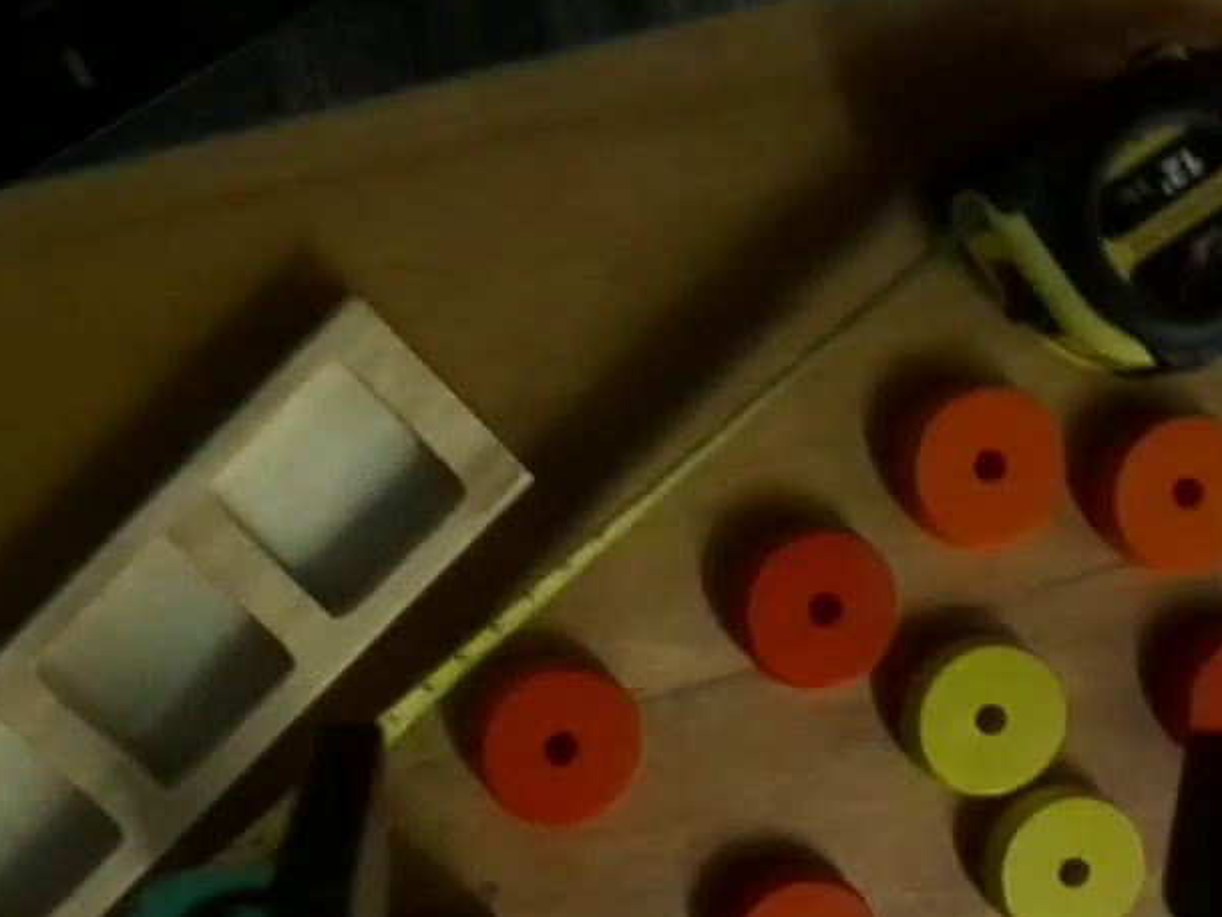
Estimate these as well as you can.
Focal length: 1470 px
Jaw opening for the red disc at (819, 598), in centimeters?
4 cm
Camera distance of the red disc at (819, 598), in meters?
0.33 m
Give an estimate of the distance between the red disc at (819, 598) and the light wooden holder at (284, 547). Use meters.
0.12 m
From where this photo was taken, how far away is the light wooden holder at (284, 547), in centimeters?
32 cm
